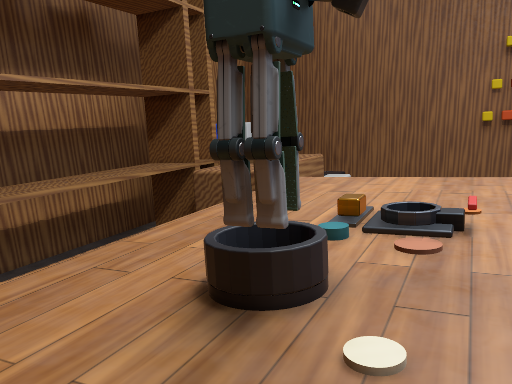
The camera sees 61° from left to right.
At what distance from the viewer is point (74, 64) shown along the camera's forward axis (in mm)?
4111

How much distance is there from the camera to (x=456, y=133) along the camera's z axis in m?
5.896

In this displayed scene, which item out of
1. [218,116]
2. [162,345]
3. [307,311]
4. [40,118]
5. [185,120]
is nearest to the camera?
[218,116]

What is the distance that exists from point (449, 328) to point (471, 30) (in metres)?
6.193

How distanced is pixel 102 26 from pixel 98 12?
0.435 ft

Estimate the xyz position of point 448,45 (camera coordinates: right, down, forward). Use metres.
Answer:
(2.543, -1.935, 5.768)

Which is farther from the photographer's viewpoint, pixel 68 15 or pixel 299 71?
pixel 299 71

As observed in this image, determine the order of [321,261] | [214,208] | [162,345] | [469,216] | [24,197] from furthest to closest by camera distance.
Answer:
[24,197]
[214,208]
[469,216]
[321,261]
[162,345]

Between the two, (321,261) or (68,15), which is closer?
(321,261)

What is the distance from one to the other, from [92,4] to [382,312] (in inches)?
182.08

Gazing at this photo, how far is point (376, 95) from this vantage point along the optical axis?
6275mm

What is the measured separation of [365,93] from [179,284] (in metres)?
6.165

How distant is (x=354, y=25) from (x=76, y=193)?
4458mm

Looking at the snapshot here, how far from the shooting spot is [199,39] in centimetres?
437.3

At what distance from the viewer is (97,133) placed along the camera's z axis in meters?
4.377

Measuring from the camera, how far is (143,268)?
27.68 inches

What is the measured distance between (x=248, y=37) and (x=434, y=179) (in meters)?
1.276

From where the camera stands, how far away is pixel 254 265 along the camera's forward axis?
1.673 ft

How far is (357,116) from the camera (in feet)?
21.137

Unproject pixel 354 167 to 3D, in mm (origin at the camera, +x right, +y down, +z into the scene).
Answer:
(1486, -370, 6586)

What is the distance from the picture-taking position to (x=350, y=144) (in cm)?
655.6

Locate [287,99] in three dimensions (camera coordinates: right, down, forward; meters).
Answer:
(0.032, -0.094, 0.446)

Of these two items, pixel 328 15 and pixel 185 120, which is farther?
pixel 328 15
